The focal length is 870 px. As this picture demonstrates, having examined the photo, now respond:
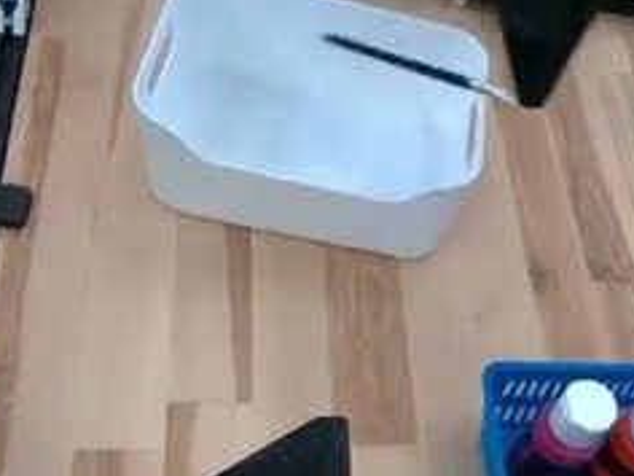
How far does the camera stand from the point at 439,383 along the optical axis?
506mm

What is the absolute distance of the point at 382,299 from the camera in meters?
0.54

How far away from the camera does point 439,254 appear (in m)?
0.56

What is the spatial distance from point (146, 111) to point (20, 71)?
149mm

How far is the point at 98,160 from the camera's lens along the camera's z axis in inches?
22.66

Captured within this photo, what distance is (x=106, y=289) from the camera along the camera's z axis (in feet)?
1.70

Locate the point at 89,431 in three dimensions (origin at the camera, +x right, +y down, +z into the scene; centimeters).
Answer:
(-11.3, 9.9, 46.6)

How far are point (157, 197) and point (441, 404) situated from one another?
0.21 metres

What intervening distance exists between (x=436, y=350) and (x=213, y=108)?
0.22 metres

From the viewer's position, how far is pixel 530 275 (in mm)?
564

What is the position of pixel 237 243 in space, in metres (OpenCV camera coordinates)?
(-0.045, 0.004, 0.550)

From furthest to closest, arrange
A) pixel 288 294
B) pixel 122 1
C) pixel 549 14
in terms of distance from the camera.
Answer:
pixel 122 1 > pixel 288 294 > pixel 549 14

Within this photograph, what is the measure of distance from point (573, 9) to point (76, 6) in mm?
389

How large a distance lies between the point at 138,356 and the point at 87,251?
7.6 cm

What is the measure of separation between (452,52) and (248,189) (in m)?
0.16

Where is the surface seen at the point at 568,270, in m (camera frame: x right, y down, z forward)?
(0.169, 0.021, 0.569)

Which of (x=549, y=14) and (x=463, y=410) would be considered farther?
(x=463, y=410)

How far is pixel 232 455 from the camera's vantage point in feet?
1.53

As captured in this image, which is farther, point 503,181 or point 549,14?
point 503,181

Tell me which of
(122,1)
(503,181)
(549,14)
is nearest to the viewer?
(549,14)

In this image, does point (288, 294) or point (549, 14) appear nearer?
point (549, 14)

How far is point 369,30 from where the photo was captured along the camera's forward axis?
56.6cm

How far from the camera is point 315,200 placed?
1.696ft
